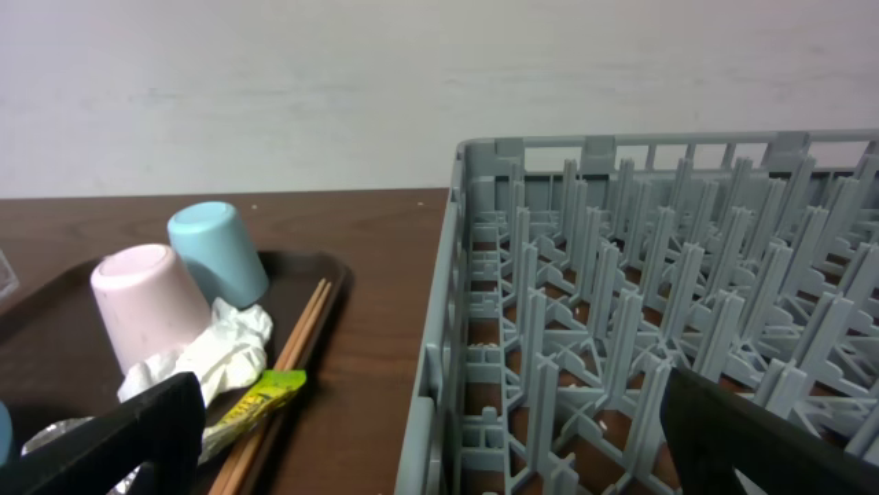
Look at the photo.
**Question:** In photo terms, if a rope tied to the light-blue cup near (x=212, y=242) is pulled rightwards, does the light-blue cup near (x=212, y=242) move toward the centre or away from the centre?
**Answer:** toward the centre

**Question:** Relative to the pale pink cup near (x=154, y=308), is a leftward gripper move in the camera view a move toward or away from it?
**Answer:** toward

**Question:** Turned upside down by a half turn, would the image show the pale pink cup near (x=154, y=308) in its right half?
**Answer:** yes

